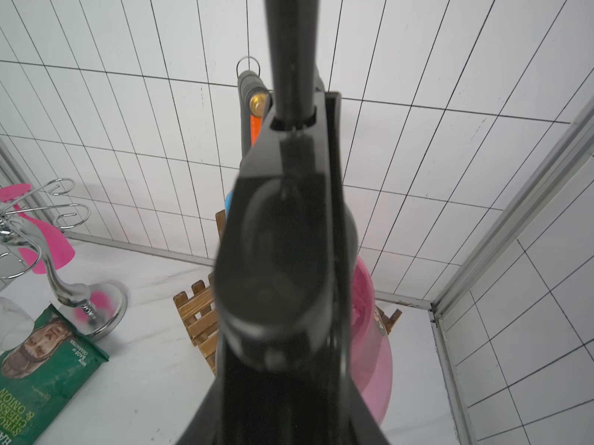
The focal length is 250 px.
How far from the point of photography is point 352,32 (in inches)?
14.62

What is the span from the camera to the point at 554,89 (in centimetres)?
38.0

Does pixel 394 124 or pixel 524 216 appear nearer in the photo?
pixel 394 124

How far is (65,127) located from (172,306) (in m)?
0.468

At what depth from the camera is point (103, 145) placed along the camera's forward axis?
1.845 ft

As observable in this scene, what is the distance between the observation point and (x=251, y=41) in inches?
15.55

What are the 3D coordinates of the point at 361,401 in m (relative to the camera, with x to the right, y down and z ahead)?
(0.018, 0.046, 0.070)

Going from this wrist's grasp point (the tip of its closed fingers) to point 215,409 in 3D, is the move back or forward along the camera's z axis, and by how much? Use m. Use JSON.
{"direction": "back", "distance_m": 0.033}

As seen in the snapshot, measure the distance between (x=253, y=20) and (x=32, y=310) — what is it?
792 mm

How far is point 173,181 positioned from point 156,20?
305 mm

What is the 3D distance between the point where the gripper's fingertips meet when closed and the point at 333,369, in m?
0.040

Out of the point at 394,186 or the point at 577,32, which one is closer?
the point at 577,32

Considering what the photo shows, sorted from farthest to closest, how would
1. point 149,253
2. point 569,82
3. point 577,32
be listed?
point 149,253 > point 569,82 > point 577,32

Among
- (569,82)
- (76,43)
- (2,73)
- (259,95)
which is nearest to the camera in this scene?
(259,95)

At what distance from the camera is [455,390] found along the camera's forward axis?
23.31 inches

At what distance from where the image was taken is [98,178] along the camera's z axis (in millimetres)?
631

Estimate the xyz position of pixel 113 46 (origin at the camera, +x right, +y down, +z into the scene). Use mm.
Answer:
(-329, -294, 426)

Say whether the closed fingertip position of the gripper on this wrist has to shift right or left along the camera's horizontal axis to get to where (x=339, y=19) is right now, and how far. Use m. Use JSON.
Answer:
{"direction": "right", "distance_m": 0.065}

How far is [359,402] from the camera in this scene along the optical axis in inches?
2.71

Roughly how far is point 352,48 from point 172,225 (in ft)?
1.972

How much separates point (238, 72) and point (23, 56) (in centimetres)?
44.3

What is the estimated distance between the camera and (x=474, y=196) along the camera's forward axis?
1.657 feet

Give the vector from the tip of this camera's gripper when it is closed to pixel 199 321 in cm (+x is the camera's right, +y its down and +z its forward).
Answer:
(-17.5, 11.8, 35.1)

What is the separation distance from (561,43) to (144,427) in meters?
0.864

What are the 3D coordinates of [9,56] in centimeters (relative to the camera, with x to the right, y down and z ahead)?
(-57.4, -31.1, 46.2)

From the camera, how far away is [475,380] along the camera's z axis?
56.1 centimetres
